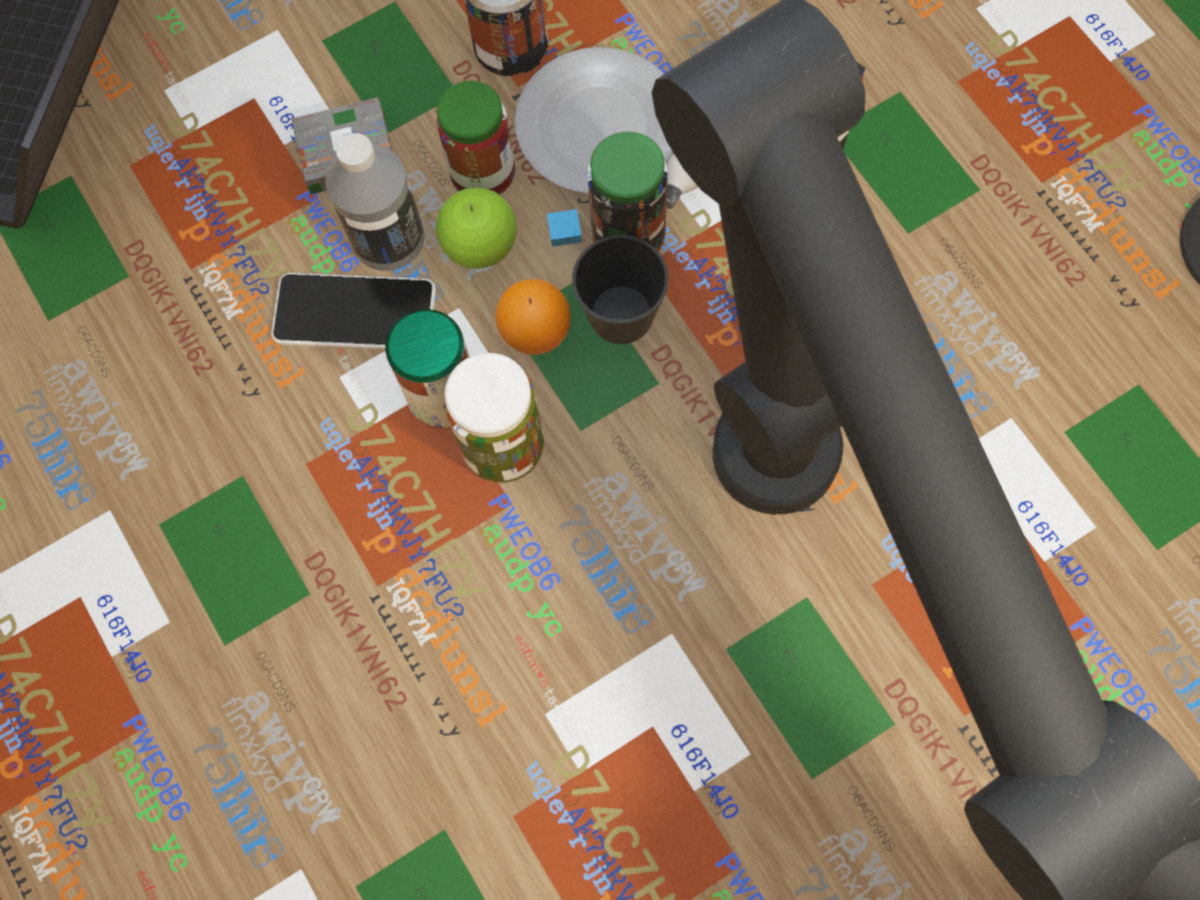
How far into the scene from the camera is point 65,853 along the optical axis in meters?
1.128

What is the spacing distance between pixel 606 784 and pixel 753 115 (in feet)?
1.964

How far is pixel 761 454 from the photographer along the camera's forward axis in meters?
1.072

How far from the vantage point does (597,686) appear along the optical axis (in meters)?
1.159

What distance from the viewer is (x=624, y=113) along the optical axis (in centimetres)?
132.6

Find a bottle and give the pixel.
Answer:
[375,203]

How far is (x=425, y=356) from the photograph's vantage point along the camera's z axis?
112.5 cm

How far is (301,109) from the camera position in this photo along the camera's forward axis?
1.342 metres

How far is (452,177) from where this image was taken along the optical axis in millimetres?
1287

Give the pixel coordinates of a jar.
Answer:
(475,137)

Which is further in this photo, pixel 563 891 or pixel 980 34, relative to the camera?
pixel 980 34

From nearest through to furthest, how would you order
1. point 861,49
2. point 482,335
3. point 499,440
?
point 499,440
point 482,335
point 861,49

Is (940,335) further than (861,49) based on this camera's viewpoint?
No

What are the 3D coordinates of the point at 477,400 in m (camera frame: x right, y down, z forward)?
(-0.098, -0.040, 1.096)

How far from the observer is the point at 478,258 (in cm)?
123.8

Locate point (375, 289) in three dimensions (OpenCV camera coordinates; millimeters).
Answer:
(-209, -149, 1270)

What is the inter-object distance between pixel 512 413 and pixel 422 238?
275 mm

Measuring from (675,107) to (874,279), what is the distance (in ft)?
0.509

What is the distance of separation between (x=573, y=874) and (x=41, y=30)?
96.6 centimetres
